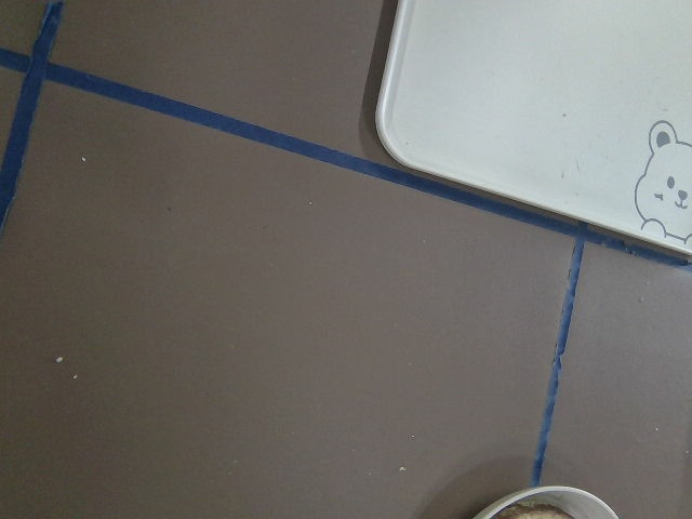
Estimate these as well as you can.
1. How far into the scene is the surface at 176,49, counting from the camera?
0.302 meters
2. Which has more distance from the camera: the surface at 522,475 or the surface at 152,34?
the surface at 522,475
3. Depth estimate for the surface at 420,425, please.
0.366 meters
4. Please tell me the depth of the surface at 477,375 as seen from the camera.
0.382 meters
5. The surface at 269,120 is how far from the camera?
0.322 meters
